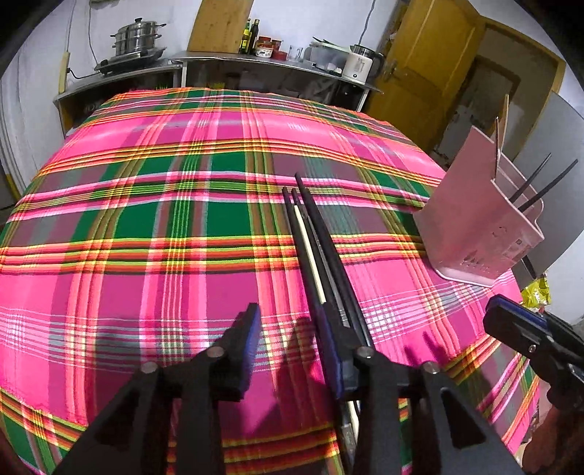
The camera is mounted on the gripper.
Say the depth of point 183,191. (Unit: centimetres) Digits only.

17.6

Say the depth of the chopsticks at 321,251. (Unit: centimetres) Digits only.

17.3

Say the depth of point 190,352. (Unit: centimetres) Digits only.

10.9

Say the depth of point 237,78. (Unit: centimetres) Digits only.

105.2

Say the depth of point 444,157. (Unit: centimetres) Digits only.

276.6

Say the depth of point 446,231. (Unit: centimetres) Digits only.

19.0

